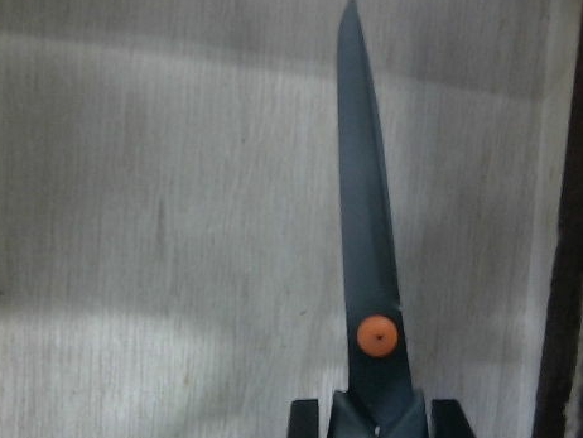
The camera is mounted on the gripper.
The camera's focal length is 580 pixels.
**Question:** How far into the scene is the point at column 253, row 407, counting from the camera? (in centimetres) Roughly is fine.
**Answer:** That's 20 centimetres.

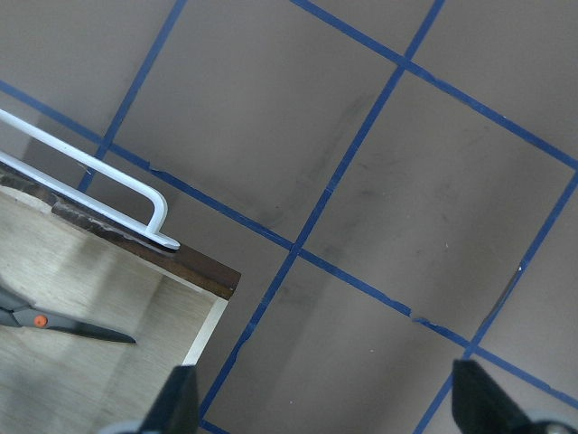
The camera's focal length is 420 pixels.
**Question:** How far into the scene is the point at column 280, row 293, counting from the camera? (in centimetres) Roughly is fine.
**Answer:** That's 48 centimetres.

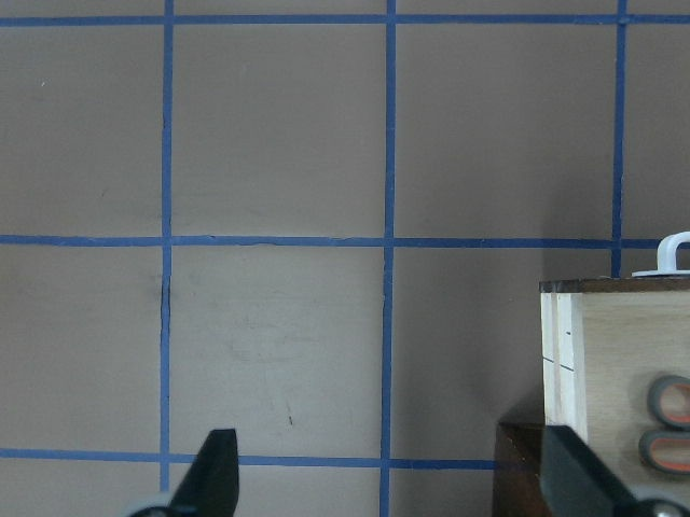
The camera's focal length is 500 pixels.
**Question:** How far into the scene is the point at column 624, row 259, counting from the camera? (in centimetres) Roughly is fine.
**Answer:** That's 53 centimetres.

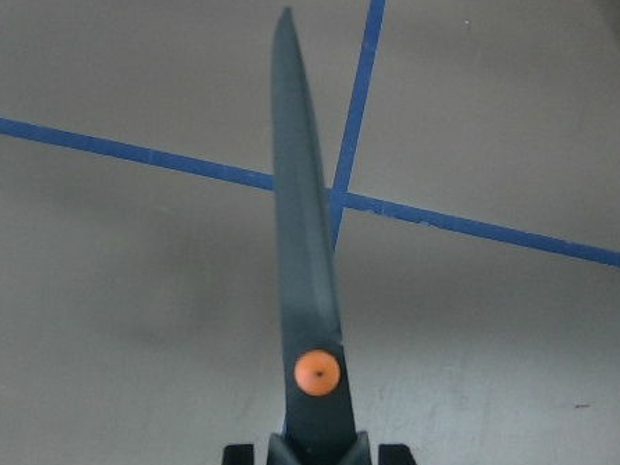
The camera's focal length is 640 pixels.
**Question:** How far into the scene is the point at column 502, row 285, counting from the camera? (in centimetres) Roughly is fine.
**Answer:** That's 44 centimetres.

